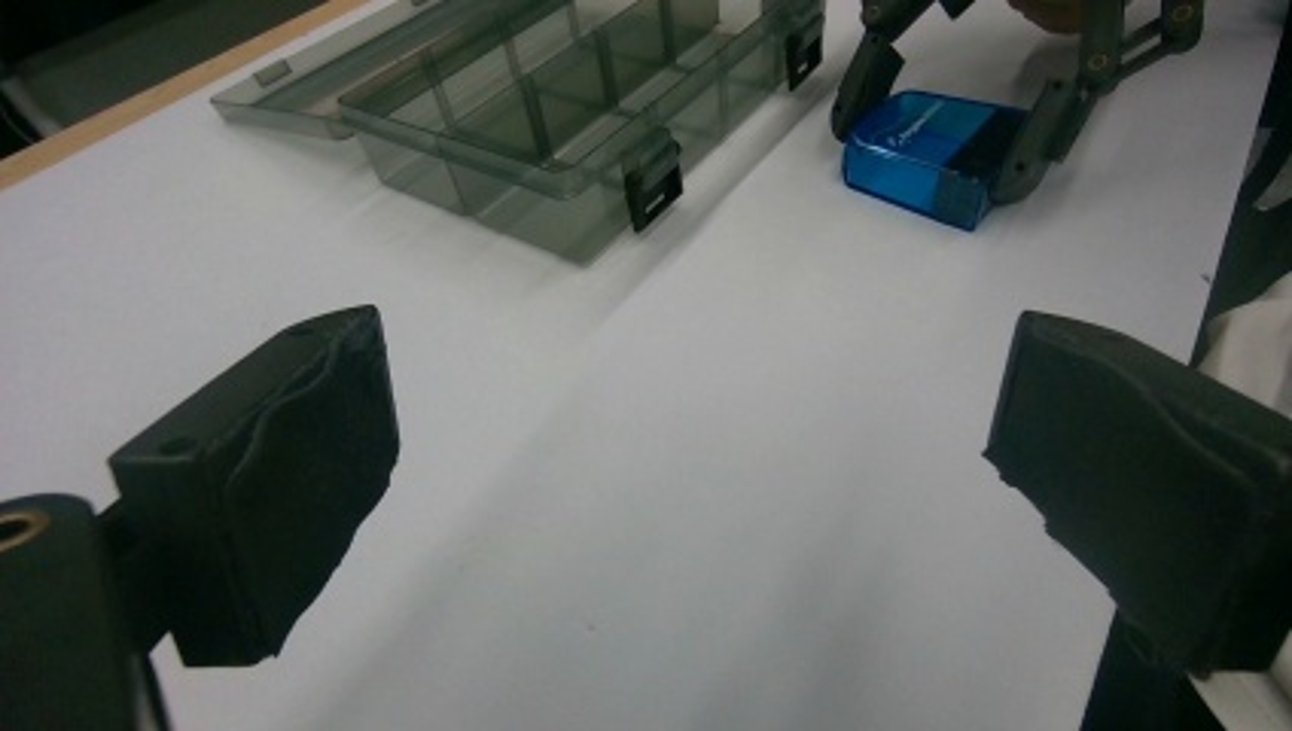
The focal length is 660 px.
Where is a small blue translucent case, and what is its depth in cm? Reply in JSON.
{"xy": [927, 147], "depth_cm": 24.5}
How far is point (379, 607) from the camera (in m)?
0.168
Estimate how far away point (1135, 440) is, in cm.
7.1
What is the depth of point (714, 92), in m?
0.265
